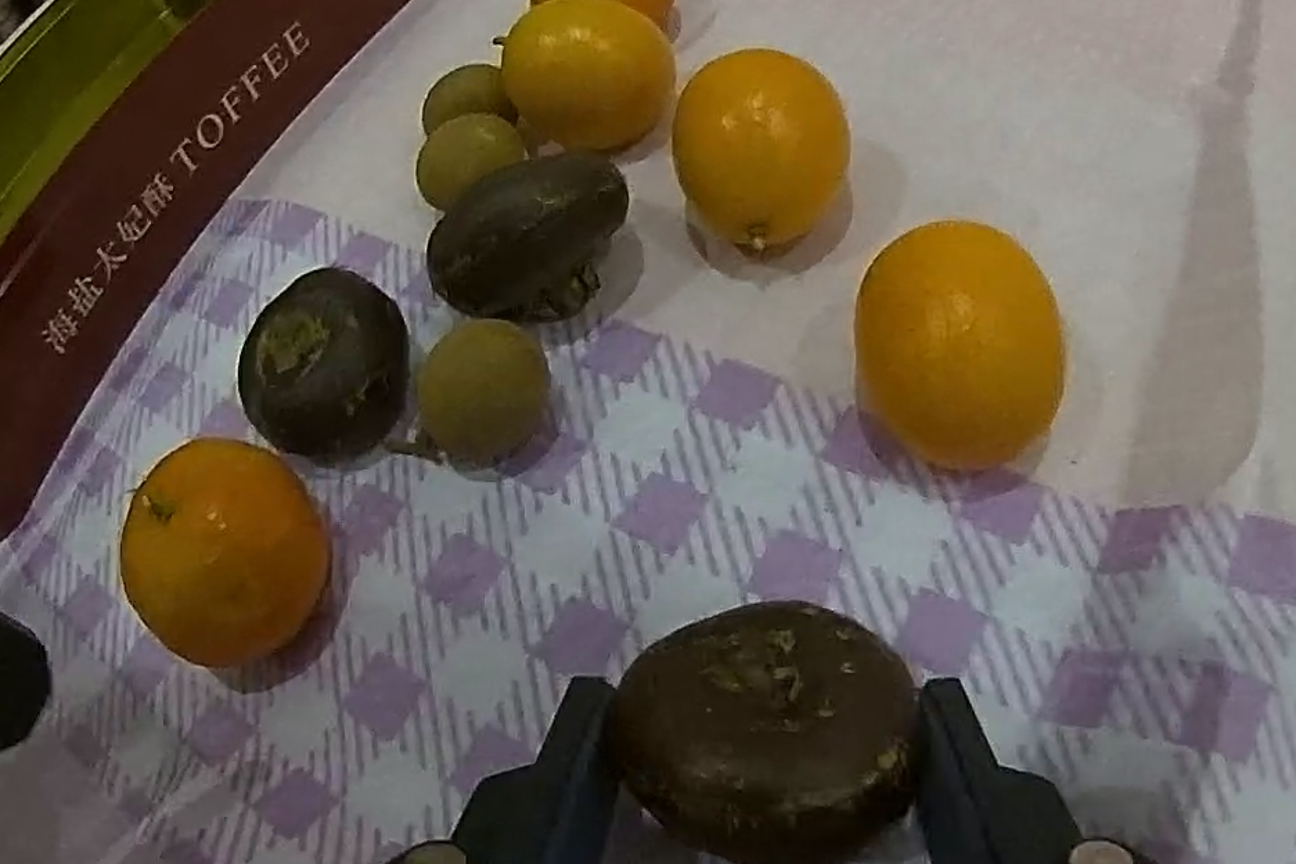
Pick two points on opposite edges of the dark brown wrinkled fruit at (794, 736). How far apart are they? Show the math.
Actual size ≈ 3.9 cm
Edge pixels: (609, 736), (917, 736)
Size in pixels = 917 − 609 = 308 px
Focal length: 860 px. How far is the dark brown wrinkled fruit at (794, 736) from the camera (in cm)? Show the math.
Depth = focal length × actual size ÷ size in pixels = 860 × 3.9 ÷ 308 = 10.9 cm
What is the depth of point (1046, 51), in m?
0.192
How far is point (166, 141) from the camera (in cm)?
17.7
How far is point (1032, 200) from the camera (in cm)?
16.9
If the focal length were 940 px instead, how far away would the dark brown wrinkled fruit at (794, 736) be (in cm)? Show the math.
Depth = focal length × actual size ÷ size in pixels = 940 × 3.9 ÷ 308 = 11.9 cm
